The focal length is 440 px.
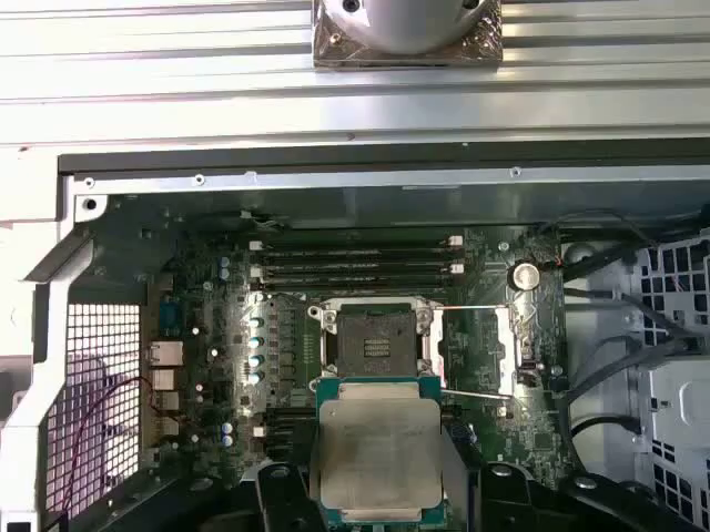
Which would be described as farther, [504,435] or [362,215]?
[504,435]

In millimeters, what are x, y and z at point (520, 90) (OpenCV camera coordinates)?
(142, -152, 368)

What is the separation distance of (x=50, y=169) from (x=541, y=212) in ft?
0.919

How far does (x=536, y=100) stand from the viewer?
367 mm

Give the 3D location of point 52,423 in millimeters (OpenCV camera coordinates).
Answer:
(-147, 75, 214)

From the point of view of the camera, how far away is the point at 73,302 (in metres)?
0.233

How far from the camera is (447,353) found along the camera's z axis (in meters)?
0.331

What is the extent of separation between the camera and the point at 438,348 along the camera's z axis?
0.330 meters

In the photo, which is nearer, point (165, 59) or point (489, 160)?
point (489, 160)

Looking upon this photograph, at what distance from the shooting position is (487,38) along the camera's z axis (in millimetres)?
361

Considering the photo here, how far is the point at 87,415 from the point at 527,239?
314 millimetres

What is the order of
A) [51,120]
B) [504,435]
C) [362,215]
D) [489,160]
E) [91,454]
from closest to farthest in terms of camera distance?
[489,160]
[91,454]
[362,215]
[504,435]
[51,120]

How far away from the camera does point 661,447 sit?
0.317 m

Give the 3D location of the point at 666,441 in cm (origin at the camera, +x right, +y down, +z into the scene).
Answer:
(17.6, 9.6, 24.5)

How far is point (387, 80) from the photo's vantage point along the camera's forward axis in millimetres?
373

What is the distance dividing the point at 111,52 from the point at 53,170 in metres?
0.246

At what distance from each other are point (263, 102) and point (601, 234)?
0.299 meters

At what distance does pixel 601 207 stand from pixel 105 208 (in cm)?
28.8

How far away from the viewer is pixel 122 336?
0.917 feet

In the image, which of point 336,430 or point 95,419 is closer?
point 336,430

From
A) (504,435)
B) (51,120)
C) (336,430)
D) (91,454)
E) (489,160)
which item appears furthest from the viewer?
(51,120)

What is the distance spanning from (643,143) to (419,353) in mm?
195

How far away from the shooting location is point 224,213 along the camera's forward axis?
0.945ft
